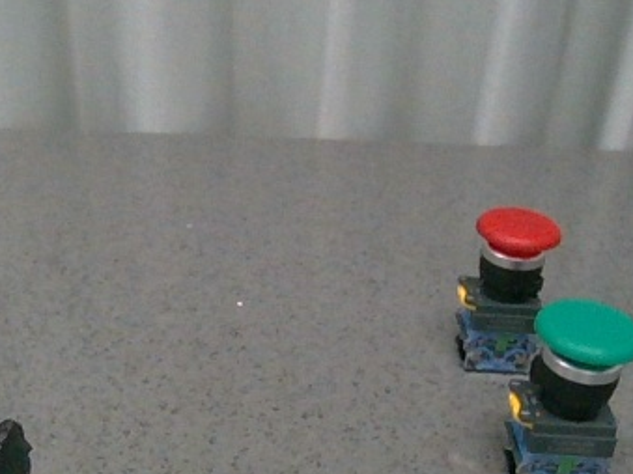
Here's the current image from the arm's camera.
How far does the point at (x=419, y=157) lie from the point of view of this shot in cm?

65.7

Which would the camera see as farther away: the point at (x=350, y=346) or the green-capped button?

point at (x=350, y=346)

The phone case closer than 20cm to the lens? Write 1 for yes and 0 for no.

Not visible.

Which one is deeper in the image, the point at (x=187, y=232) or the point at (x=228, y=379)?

point at (x=187, y=232)

